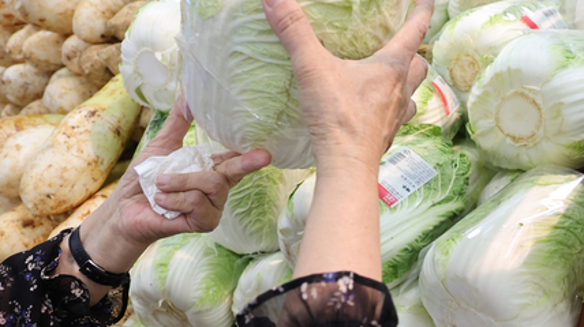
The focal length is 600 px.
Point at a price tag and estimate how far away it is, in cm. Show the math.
Position in the image: (403, 176)
Endpoints: (380, 196), (422, 158)
Apparent size = sqrt((422 - 380)**2 + (196 - 158)**2) = 57 px
Physical size ~ 6.9 cm
Distance = focal length * physical size / apparent size = 600 * 6.9 / 57 = 72.6 cm
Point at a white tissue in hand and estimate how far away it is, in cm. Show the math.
Position in the image: (172, 168)
Endpoints: (142, 190), (209, 146)
Apparent size = sqrt((209 - 142)**2 + (190 - 146)**2) = 80 px
Physical size ~ 8.0 cm
Distance = focal length * physical size / apparent size = 600 * 8.0 / 80 = 60.0 cm
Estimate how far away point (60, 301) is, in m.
0.710
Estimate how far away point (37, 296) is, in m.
0.691
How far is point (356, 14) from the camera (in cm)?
49.9
